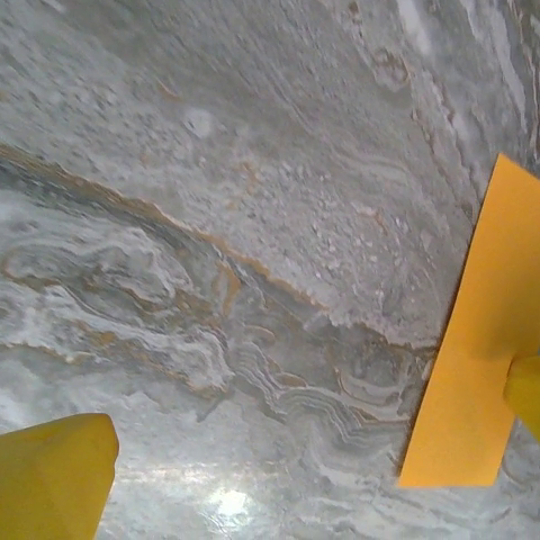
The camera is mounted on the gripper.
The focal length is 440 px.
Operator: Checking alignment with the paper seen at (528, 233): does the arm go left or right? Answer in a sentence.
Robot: To center on the paper, the arm must translate right.
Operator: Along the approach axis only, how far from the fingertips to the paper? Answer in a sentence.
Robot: In the gripper's forward direction, the gap from the tips to the paper measures 19.2 centimetres.
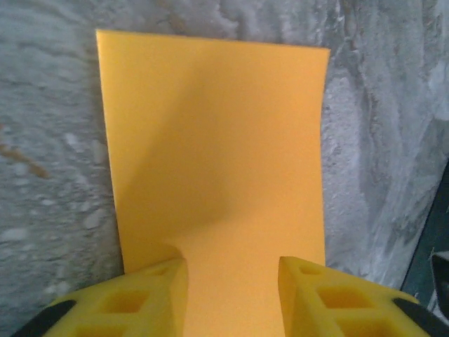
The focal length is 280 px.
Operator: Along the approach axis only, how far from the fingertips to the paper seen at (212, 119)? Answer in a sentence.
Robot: In the gripper's forward direction, the gap from the tips to the paper measures 1.1 centimetres.
